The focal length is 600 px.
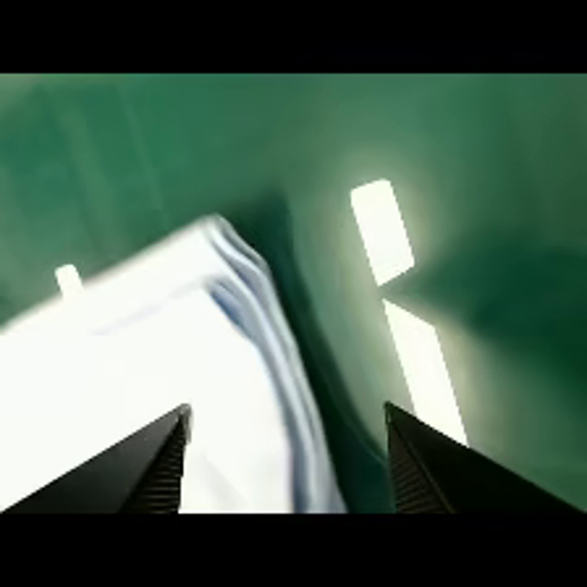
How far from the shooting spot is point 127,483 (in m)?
0.120

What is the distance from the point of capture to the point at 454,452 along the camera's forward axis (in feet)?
0.423

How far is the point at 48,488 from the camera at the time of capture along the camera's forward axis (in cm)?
11.6

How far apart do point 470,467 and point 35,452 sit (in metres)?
0.305

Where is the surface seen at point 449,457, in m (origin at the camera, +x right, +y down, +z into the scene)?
(0.041, 0.028, 0.127)

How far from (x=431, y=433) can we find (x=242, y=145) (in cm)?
16.8

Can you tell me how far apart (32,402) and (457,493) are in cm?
29.4

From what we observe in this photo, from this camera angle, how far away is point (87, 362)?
0.325 meters

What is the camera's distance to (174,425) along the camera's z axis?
151 mm

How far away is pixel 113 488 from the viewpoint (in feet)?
0.380

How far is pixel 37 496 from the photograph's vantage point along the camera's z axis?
0.113m

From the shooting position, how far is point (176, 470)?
15.4 centimetres

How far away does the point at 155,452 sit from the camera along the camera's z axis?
0.135 metres

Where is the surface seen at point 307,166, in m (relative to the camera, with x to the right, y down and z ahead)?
(0.022, -0.067, 0.251)

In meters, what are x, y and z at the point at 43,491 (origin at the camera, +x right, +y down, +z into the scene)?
(-0.040, 0.032, 0.115)
